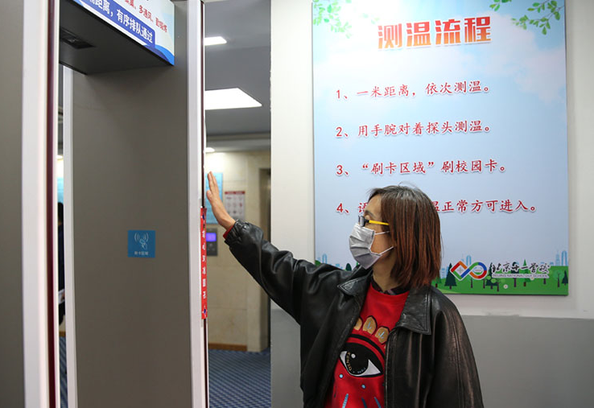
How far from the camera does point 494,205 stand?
81.4 inches

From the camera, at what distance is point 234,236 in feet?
6.04

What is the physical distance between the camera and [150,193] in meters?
1.71

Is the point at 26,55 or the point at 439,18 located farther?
the point at 439,18

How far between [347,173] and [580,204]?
1085 mm

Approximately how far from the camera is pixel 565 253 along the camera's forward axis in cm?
200

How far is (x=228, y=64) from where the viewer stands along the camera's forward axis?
343cm

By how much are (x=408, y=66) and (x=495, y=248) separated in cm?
98

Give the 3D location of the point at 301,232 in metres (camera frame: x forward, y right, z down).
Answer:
(2.27, 0.02, 0.15)

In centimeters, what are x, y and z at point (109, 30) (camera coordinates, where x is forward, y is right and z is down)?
(135, -58, -53)

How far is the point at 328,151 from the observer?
7.32 feet

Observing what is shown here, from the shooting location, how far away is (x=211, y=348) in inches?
269

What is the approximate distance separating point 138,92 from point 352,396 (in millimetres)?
1398

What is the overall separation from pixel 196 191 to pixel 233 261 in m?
5.19

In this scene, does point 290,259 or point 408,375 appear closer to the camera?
point 408,375

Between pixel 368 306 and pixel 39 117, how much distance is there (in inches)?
48.9

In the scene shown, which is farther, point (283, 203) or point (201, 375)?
point (283, 203)

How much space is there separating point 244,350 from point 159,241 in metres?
5.36

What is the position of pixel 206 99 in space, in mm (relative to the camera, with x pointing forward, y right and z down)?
(4514, -935, -1081)

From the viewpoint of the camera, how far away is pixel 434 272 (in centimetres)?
162

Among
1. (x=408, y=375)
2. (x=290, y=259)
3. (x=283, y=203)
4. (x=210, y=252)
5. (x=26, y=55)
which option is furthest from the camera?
(x=210, y=252)

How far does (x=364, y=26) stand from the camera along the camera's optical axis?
7.30 feet

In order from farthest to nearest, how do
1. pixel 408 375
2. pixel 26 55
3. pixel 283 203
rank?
pixel 283 203
pixel 408 375
pixel 26 55
